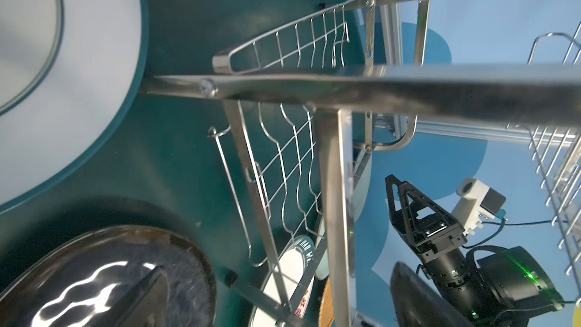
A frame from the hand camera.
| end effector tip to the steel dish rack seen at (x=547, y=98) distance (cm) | 9.9 |
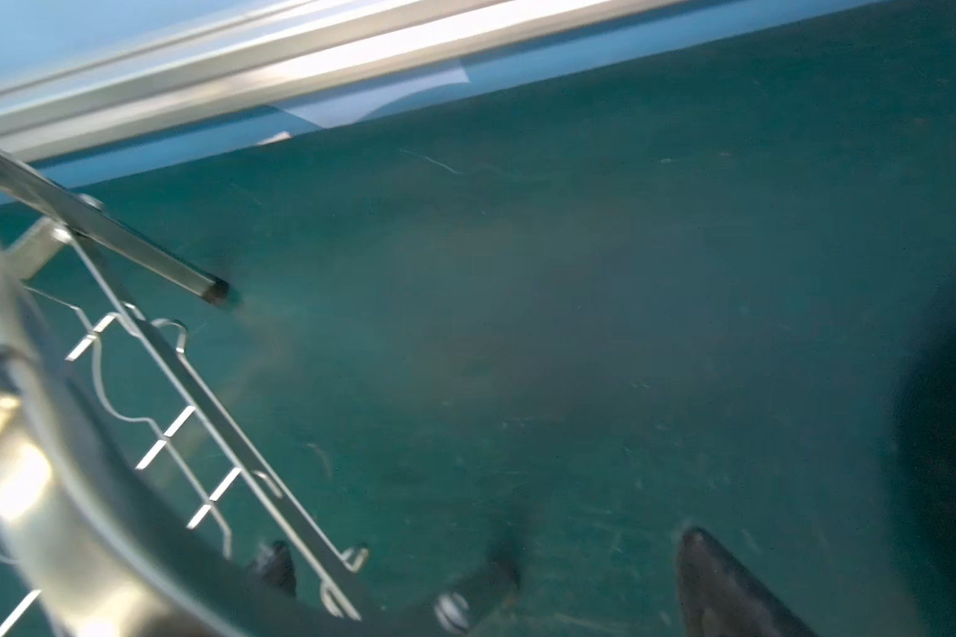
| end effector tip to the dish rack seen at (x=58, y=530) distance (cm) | 7.3 |
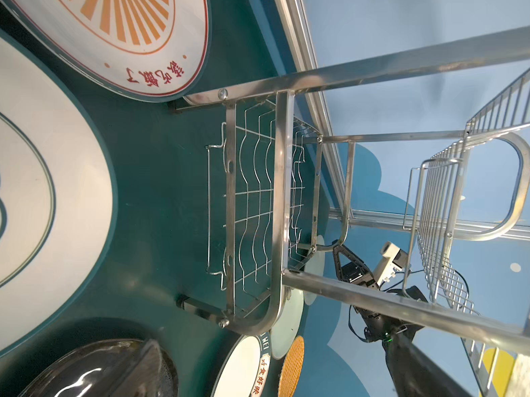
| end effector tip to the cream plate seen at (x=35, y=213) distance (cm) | 19.1 |
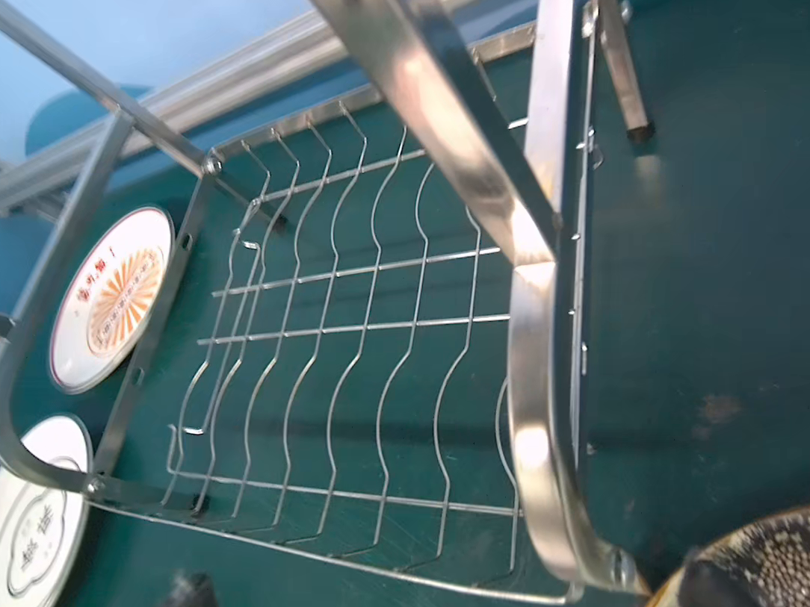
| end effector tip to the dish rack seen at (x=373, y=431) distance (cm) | 22.6 |
